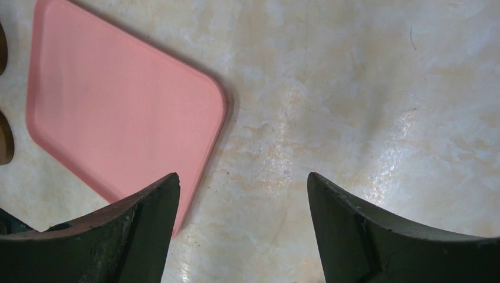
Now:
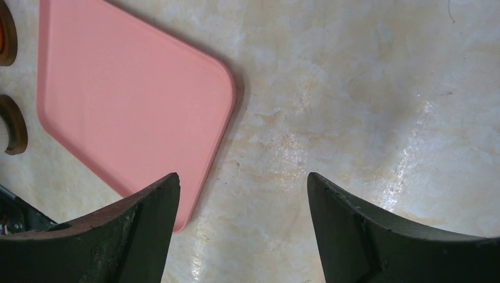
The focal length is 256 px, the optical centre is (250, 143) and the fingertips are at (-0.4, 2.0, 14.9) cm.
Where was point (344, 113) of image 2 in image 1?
[324, 126]
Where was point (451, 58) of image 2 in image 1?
[415, 79]
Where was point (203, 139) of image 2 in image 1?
[195, 149]
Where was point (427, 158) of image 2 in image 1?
[397, 166]
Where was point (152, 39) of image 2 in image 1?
[146, 55]
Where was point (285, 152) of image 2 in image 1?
[272, 161]
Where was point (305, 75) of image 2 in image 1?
[290, 91]
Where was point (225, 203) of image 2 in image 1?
[215, 210]
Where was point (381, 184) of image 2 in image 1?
[358, 190]
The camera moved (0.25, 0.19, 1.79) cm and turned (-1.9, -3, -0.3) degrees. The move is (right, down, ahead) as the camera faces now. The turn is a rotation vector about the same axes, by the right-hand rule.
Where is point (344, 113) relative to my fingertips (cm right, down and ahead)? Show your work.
Match in image 1: (324, 126)
Lens distortion: small
Without the rotation = (324, 126) rotated by (1.9, 3, 0.3) degrees = (339, 118)
Parallax in x = 339 - 344 = -5 px, too small to triangulate
Depth ~ 20.6 cm
Right of the camera = (x - centre x) * depth / focal length = (344 - 250) * 20.6 / 256 = 7.6 cm
Down from the camera = (y - centre y) * depth / focal length = (113 - 143) * 20.6 / 256 = -2.4 cm
Offset = (right, down, depth) - fingertips = (7.6, -2.4, 20.6) - (-0.4, 2.0, 14.9) = (8.0, -4.4, 5.7) cm
Would closing now pinch that exact spot? no
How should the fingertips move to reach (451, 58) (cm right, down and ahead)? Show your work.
Match in image 1: (415, 79)
Lens distortion: small, but the point shifts too little to triangulate reliably
Depth ~ 16.8 cm
Right of the camera ~ 13.5 cm
Down from the camera ~ -5.6 cm
Offset = (right, down, depth) - fingertips = (13.5, -5.6, 16.8) - (-0.4, 2.0, 14.9) = (13.9, -7.6, 1.9) cm
Would closing now pinch that exact spot? no
